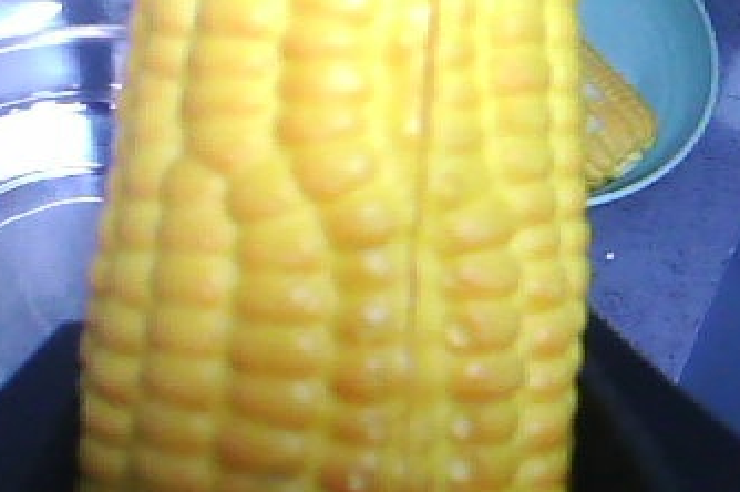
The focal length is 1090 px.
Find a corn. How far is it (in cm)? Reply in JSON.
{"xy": [335, 315], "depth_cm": 8.4}
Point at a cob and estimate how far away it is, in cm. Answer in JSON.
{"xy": [621, 123], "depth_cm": 49.8}
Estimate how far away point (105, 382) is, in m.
0.090
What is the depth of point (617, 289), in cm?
48.4
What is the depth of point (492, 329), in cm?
8.9
